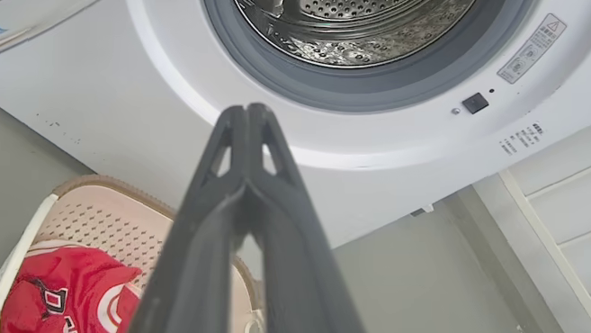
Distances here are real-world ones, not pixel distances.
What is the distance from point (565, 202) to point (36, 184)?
183.7cm

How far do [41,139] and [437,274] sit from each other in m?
1.172

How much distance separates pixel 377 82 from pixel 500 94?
0.448ft

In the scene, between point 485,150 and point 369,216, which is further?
point 369,216

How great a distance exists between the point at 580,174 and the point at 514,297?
1.718 ft

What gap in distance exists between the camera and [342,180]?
0.601 metres

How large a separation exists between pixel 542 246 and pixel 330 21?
4.805 feet

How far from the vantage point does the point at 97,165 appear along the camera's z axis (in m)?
0.611

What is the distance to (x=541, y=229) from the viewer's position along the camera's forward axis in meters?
1.840

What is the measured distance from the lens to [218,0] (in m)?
0.452

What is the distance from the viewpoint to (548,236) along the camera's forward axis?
1.828 meters

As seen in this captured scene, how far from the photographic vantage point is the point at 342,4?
82.7 cm

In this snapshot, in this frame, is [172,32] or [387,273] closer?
[172,32]

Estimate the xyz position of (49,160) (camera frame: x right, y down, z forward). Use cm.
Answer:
(-34.5, -0.6, 60.1)

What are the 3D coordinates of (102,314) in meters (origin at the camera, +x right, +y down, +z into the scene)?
(-0.202, 0.154, 0.476)

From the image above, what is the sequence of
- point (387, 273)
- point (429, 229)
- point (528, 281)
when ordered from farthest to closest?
1. point (528, 281)
2. point (429, 229)
3. point (387, 273)

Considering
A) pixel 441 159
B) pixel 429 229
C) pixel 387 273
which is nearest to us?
pixel 441 159

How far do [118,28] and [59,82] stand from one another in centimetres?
12.1

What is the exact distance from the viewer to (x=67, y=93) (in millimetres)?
524

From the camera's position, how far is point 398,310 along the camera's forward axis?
1144 millimetres

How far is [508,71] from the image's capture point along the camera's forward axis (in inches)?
19.61

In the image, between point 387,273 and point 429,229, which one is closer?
point 387,273

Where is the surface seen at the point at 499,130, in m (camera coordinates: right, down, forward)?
(0.233, -0.043, 0.531)
